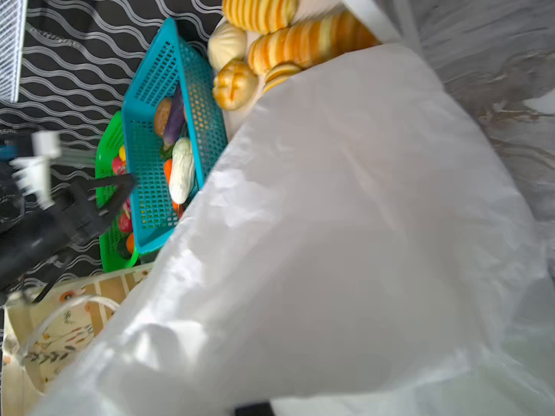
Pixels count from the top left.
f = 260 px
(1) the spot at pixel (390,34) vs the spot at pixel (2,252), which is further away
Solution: Of the two, the spot at pixel (390,34) and the spot at pixel (2,252), the farther is the spot at pixel (2,252).
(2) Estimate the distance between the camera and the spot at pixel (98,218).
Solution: The camera's distance to the spot at pixel (98,218) comes out to 0.284 meters.
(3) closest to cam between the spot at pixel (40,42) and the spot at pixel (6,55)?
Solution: Of the two, the spot at pixel (40,42) and the spot at pixel (6,55), the one nearest the camera is the spot at pixel (6,55).
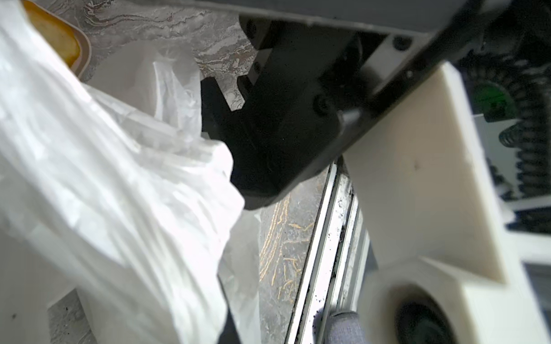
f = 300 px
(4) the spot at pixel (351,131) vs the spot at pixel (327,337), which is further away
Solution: Of the two, the spot at pixel (351,131) and the spot at pixel (327,337), the farther is the spot at pixel (327,337).
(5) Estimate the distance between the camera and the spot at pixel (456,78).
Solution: The camera's distance to the spot at pixel (456,78) comes out to 0.094 meters.
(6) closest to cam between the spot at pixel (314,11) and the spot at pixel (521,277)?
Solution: Of the two, the spot at pixel (314,11) and the spot at pixel (521,277), the one nearest the camera is the spot at pixel (314,11).
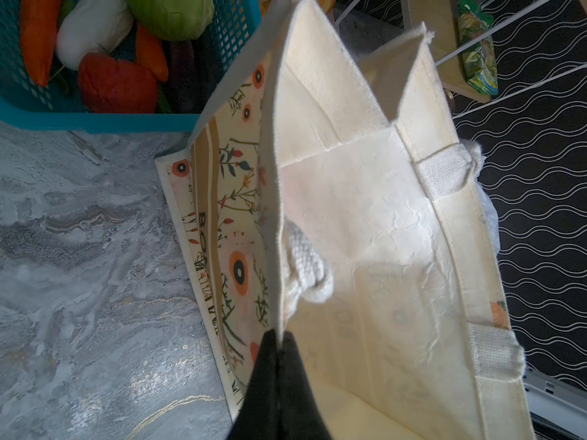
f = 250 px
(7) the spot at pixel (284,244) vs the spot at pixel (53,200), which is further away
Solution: Of the two, the spot at pixel (284,244) and the spot at pixel (53,200), the farther is the spot at pixel (53,200).
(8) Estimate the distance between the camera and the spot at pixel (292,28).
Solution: The camera's distance to the spot at pixel (292,28) comes out to 0.080 meters.
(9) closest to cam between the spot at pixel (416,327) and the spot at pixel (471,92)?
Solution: Of the two, the spot at pixel (416,327) and the spot at pixel (471,92), the one nearest the camera is the spot at pixel (416,327).
